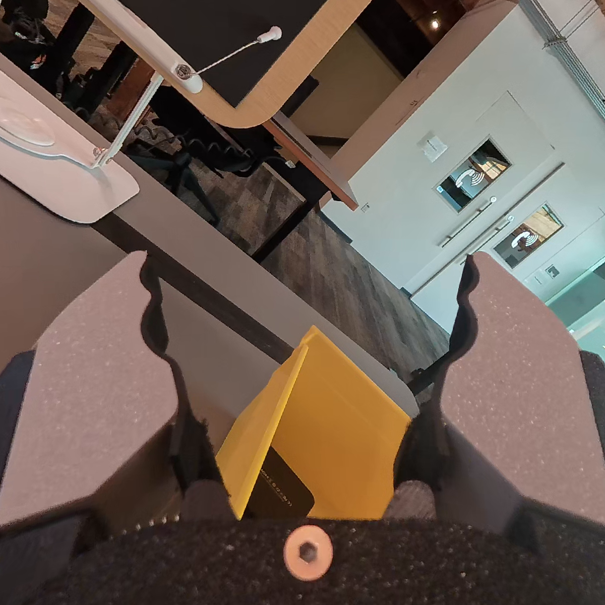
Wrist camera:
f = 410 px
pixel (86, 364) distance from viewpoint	8 cm
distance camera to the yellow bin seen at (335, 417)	33 cm
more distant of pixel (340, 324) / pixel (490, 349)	pixel (340, 324)
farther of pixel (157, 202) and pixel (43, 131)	pixel (157, 202)
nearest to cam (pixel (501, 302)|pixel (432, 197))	pixel (501, 302)
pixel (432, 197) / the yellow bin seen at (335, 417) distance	477 cm
